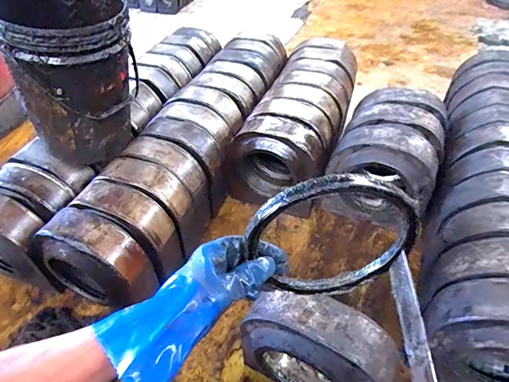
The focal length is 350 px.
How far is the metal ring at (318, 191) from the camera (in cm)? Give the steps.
Edge pixels: (249, 258), (408, 195)
Real size ≈ 20.3 cm
Apparent size = √((408 - 249)² + (258 - 195)²) = 171 px
Depth = focal length × real size / apparent size = 350 × 20.3 / 171 = 41.5 cm
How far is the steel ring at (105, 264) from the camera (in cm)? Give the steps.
Edge pixels: (53, 217), (142, 300)
Real size ≈ 31.1 cm
Apparent size = √((142 - 53)² + (300 - 217)²) = 122 px
Depth = focal length × real size / apparent size = 350 × 31.1 / 122 = 89.2 cm
